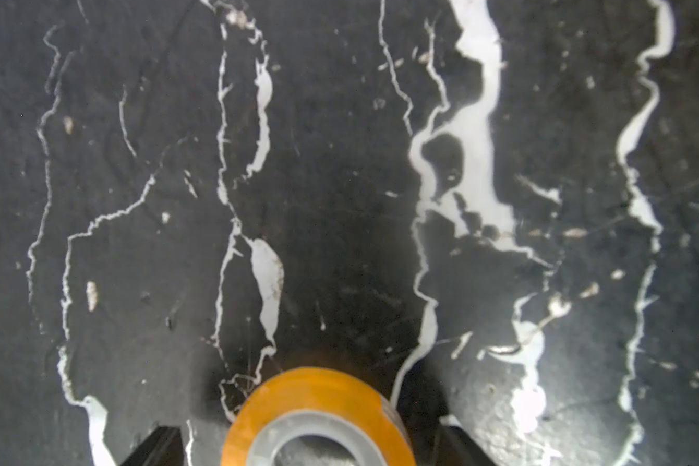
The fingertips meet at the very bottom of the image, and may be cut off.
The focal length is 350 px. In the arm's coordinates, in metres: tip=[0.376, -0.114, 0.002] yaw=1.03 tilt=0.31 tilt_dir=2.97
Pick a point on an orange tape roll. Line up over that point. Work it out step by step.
Orange tape roll: at (368, 432)
Spot straight below the gripper: (310, 446)
Offset right in the image ~ 0.014 m
Offset up in the image ~ 0.015 m
Image right, in the arm's axes = (cos(yaw), sin(yaw)) = (cos(1.03), sin(1.03)) = (0.515, 0.857)
Image up, in the arm's axes = (-sin(yaw), cos(yaw)) = (-0.857, 0.515)
Move = offset right * image right + offset up * image up = 0.014 * (0.515, 0.857) + 0.015 * (-0.857, 0.515) = (-0.006, 0.020) m
Goal = tip + move = (0.376, -0.114) + (-0.006, 0.020) = (0.370, -0.094) m
Distance to move = sqrt((-0.006)**2 + 0.020**2) = 0.021 m
Already lined up (within 0.02 m)? 0.021 >= 0.02, so no
